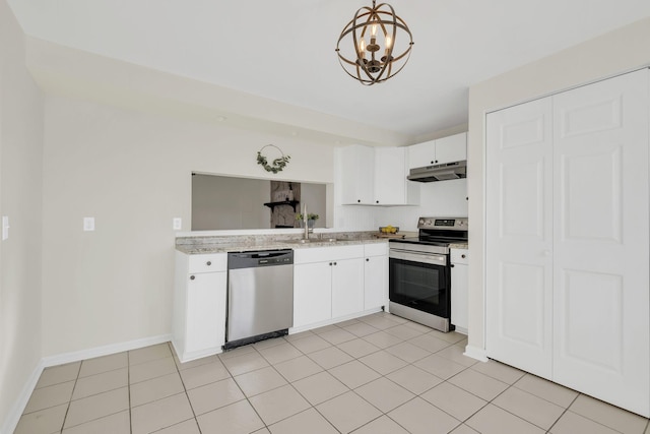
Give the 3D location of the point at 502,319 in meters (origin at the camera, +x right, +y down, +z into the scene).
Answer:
(1.42, 0.82, 2.46)

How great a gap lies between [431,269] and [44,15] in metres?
3.55

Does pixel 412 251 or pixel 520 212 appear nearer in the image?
pixel 520 212

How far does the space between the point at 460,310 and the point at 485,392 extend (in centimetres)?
105

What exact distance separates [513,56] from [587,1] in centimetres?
56

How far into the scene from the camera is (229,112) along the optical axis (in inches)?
107

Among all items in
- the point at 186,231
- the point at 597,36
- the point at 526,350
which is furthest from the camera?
the point at 186,231

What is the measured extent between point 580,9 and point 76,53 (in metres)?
3.14

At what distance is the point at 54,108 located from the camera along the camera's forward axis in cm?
244

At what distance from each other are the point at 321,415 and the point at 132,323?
6.32 ft

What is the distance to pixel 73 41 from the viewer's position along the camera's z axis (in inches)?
79.5

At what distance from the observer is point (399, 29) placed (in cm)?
189

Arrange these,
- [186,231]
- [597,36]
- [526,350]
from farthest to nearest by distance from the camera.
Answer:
[186,231] > [526,350] > [597,36]

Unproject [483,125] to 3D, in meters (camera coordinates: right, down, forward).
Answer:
(1.31, -0.76, 2.55)

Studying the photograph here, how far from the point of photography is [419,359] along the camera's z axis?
2.56 meters

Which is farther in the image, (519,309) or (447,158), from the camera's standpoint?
(447,158)

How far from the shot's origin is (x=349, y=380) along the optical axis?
2232 mm

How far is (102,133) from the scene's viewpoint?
2609 millimetres

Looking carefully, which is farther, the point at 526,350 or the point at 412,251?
the point at 412,251

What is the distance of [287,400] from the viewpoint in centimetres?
199

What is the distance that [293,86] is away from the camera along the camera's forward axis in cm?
267

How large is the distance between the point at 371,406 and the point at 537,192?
189 cm

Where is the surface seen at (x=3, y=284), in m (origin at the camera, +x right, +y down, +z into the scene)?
(-1.71, 0.36, 1.64)
